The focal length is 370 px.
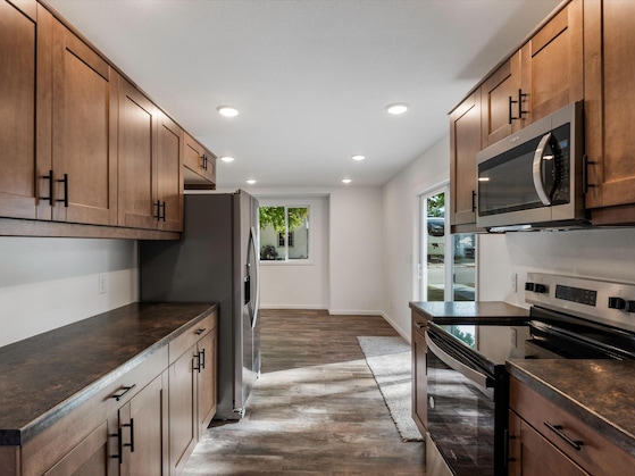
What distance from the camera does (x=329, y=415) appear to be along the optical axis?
9.54 feet

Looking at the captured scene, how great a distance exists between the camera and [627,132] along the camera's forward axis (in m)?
1.16

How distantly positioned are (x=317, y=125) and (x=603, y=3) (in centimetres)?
221

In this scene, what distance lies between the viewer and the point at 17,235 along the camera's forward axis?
4.01ft

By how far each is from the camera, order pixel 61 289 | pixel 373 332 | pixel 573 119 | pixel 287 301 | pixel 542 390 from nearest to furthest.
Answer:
1. pixel 542 390
2. pixel 573 119
3. pixel 61 289
4. pixel 373 332
5. pixel 287 301

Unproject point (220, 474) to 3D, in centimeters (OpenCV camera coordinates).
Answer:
(-58, 140, 217)

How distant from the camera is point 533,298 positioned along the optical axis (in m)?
2.03

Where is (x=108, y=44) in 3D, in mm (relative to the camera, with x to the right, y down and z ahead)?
(-1080, -996, 1871)

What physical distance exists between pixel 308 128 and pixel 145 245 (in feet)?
5.60

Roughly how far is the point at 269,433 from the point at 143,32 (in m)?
2.60

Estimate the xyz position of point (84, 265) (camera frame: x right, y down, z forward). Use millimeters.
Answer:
(-1398, 164, 2170)

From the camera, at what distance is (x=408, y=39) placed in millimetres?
1865

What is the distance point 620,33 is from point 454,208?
1.33 m

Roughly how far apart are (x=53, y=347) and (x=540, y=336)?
222 cm

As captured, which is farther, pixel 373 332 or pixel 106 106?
pixel 373 332

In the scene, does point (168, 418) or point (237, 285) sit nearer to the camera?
point (168, 418)

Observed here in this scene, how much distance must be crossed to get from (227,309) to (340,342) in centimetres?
254

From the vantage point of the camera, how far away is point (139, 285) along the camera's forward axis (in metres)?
2.81

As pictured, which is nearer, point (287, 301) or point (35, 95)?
point (35, 95)

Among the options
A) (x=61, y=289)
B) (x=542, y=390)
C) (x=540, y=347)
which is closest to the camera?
(x=542, y=390)

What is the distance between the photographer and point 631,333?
1398 mm

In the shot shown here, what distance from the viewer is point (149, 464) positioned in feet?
5.26

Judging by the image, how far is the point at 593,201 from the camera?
128cm
